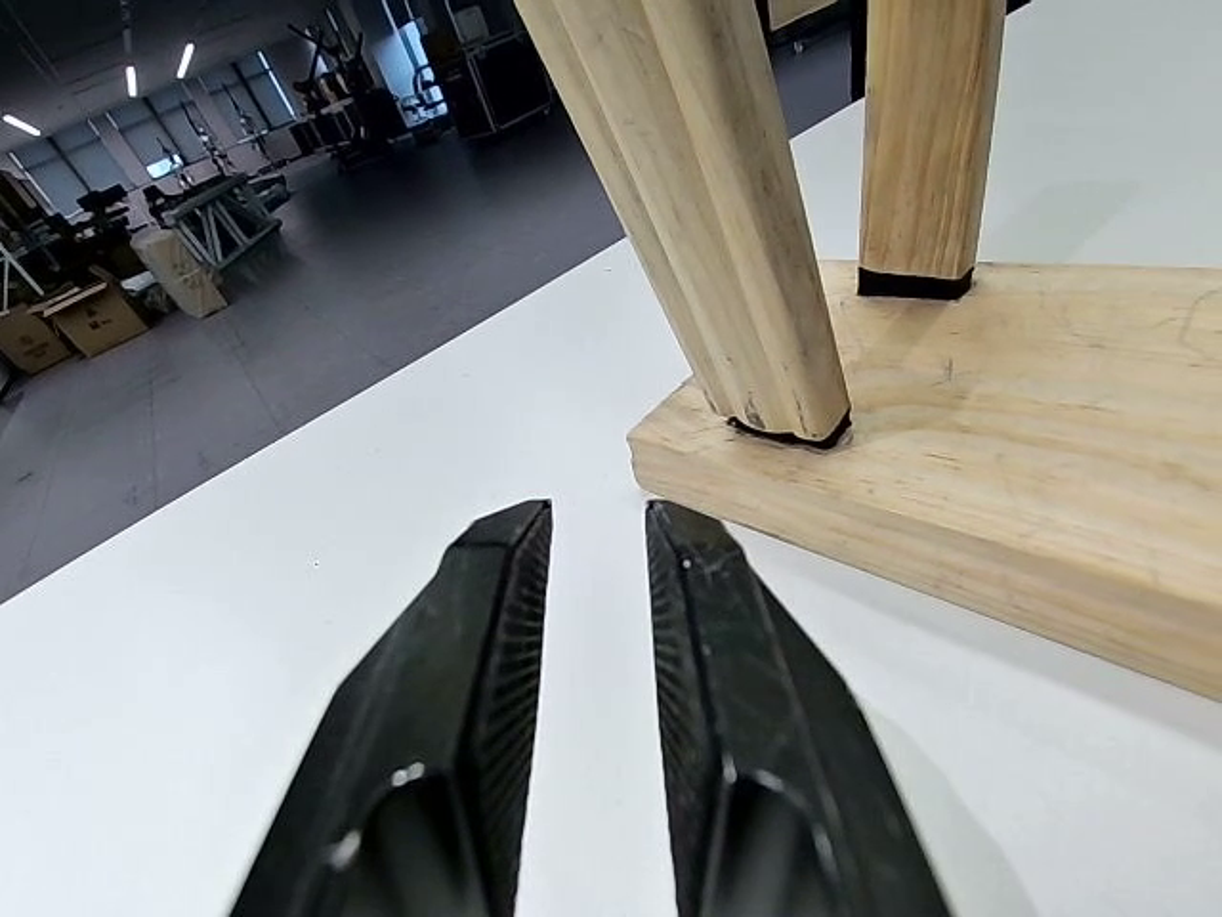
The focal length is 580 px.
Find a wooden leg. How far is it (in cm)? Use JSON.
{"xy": [669, 90], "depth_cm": 11.8}
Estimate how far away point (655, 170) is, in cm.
13.3
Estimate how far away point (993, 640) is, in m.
0.144
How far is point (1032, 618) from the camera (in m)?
0.138
